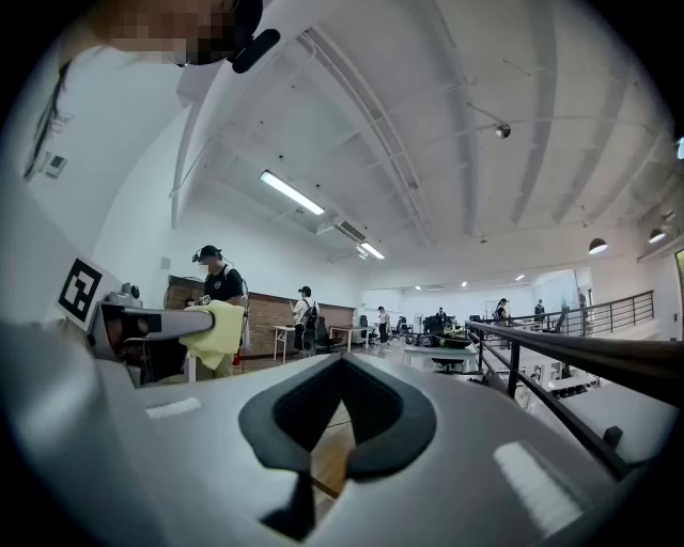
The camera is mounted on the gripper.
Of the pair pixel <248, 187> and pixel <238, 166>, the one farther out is pixel <248, 187>.
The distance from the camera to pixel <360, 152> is 2.23 m.
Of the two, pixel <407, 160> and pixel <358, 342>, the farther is pixel <358, 342>.
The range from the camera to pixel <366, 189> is 3.04 m.
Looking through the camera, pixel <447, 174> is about 2.49 m away.
